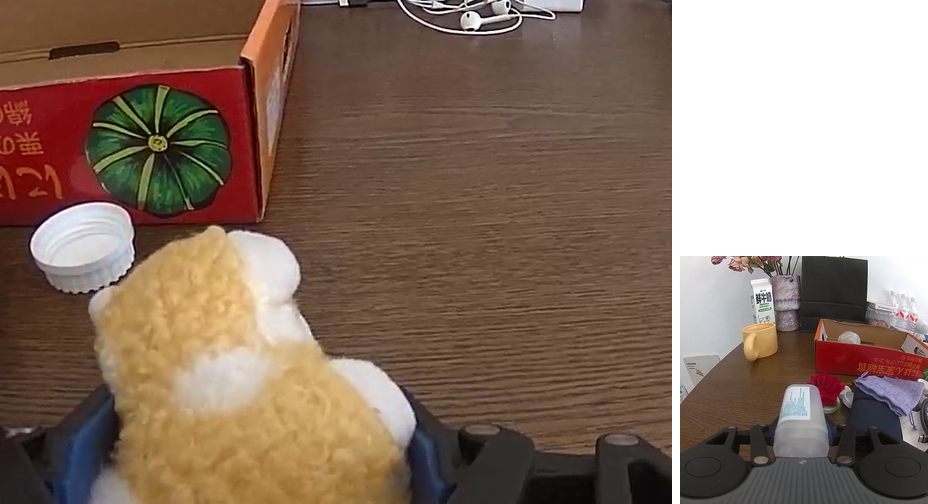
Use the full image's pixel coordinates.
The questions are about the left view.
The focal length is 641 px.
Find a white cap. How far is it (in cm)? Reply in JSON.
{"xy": [84, 247], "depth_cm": 24.0}
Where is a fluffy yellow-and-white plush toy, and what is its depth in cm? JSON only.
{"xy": [244, 402], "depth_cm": 11.1}
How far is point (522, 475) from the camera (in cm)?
7.9
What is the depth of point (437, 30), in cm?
43.0
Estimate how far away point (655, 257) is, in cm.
22.2
